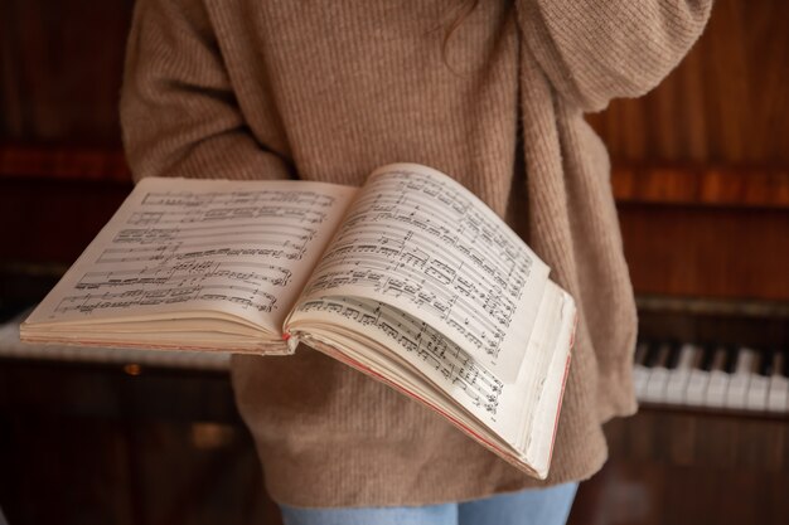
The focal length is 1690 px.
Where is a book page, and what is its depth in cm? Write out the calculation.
Pixel: (201, 253)
Opposite edges: (27, 321), (342, 215)
Size in pixels = √((342 - 27)² + (321 - 215)²) = 332 px
Real size ≈ 24.7 cm
Depth = focal length · real size / size in pixels = 1690 · 24.7 / 332 = 125.7 cm
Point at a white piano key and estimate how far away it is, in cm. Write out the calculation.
Pixel: (681, 375)
Opposite edges: (671, 403), (692, 345)
Size in pixels = √((692 - 671)² + (403 - 345)²) = 62 px
Real size ≈ 7.0 cm
Depth = focal length · real size / size in pixels = 1690 · 7.0 / 62 = 190.8 cm
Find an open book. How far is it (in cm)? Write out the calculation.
Pixel: (334, 292)
Opposite edges: (88, 247), (572, 334)
Size in pixels = √((572 - 88)² + (334 - 247)²) = 492 px
Real size ≈ 35.5 cm
Depth = focal length · real size / size in pixels = 1690 · 35.5 / 492 = 121.9 cm
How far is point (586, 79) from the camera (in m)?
1.356
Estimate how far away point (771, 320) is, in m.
1.981
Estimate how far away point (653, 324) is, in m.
2.032
